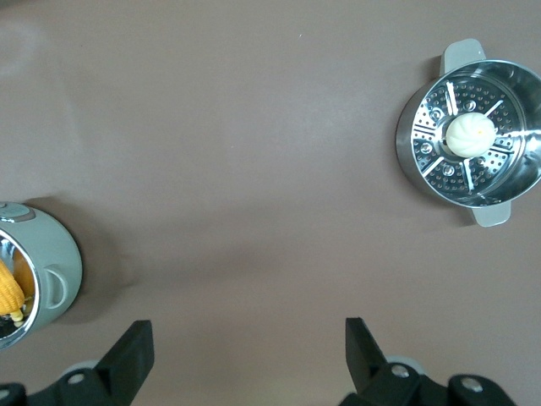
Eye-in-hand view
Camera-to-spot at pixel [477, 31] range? 0.573 meters
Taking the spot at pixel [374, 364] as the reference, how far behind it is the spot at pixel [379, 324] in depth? 0.548 meters
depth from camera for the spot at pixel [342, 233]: 0.637 meters
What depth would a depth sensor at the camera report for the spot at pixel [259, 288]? 0.661 meters
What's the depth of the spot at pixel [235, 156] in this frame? 0.623 meters
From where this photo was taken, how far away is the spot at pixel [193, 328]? 0.680 meters
